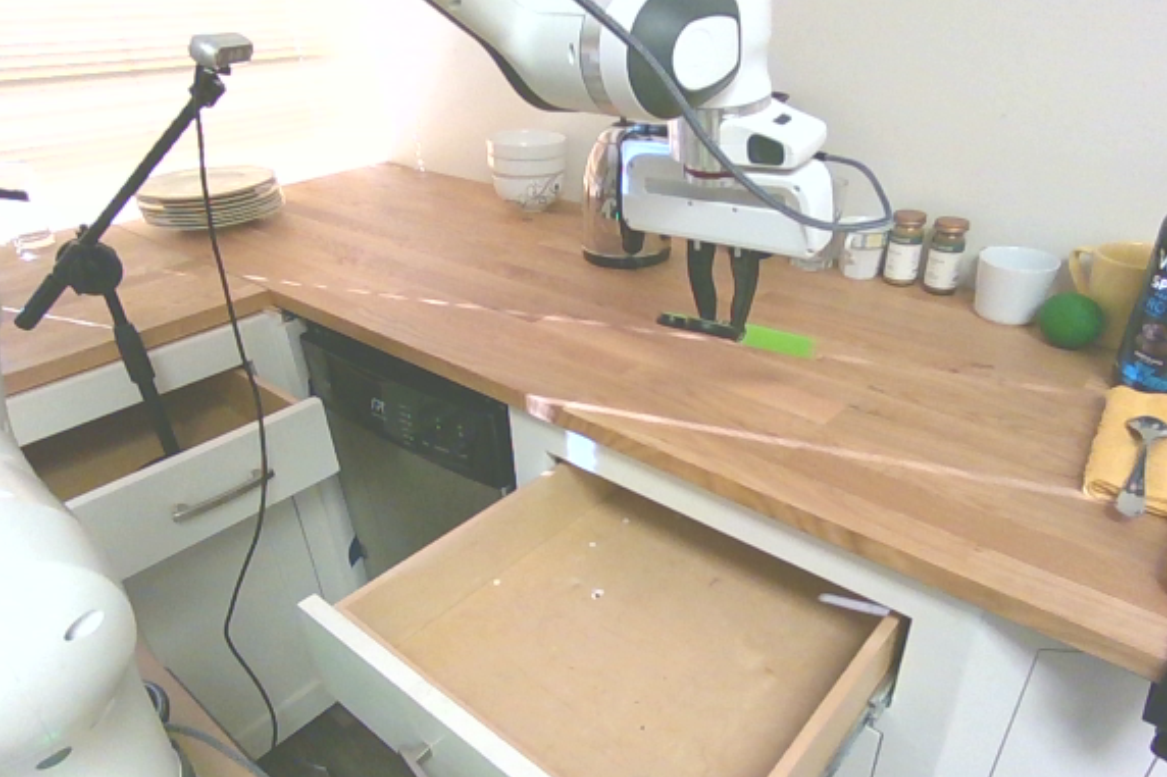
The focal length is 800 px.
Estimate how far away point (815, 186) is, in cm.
63.8
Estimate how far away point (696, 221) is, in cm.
71.9
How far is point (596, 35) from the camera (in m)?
0.547
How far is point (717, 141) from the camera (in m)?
0.640
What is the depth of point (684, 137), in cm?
65.2
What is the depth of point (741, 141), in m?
0.634
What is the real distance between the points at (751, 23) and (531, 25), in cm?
16.5
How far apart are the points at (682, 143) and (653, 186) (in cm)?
7.5
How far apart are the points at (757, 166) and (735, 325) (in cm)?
16.4
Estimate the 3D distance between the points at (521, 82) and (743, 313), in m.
0.286
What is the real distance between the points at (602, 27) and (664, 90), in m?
0.058
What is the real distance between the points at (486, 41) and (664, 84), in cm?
14.4
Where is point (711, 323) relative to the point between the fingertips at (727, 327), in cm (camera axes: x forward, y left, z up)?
-0.5, 1.7, 0.3
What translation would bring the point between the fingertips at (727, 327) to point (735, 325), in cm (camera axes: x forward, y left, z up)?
-2.0, -0.5, -0.1
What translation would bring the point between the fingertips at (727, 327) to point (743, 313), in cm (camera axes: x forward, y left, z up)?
-2.7, -1.2, 1.0
